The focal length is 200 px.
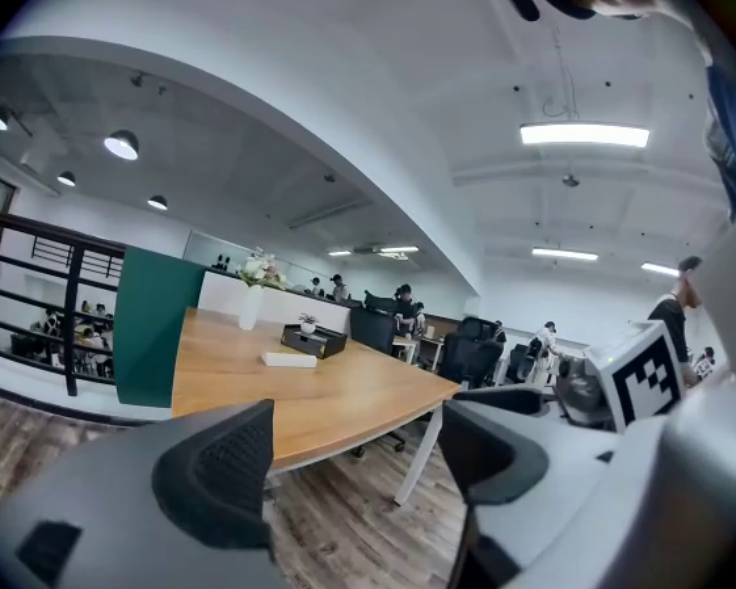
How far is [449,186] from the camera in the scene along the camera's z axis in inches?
116.43

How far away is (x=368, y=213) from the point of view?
442.9 cm

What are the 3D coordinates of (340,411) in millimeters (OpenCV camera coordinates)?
(-57, 248, 377)

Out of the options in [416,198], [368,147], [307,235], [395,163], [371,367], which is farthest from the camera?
[307,235]

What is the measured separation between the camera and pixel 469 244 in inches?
152.47

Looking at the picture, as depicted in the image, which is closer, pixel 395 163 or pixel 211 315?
pixel 211 315

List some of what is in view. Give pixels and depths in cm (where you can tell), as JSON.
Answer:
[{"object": "green panel", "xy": [152, 324]}, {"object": "case", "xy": [289, 360], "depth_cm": 53.9}]

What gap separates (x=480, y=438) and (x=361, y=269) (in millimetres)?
6582

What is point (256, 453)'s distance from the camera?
0.056 metres

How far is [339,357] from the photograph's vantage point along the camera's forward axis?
79.6cm

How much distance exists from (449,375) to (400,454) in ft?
2.448

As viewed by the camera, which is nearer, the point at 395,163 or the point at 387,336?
the point at 387,336

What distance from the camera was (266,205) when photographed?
183.49 inches

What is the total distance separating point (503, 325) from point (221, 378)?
18.274 feet

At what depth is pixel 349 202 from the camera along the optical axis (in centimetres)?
421.4

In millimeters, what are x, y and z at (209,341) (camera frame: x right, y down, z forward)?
(-487, 140, 496)

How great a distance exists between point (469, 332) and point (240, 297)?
1614mm

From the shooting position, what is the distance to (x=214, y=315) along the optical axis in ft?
2.664
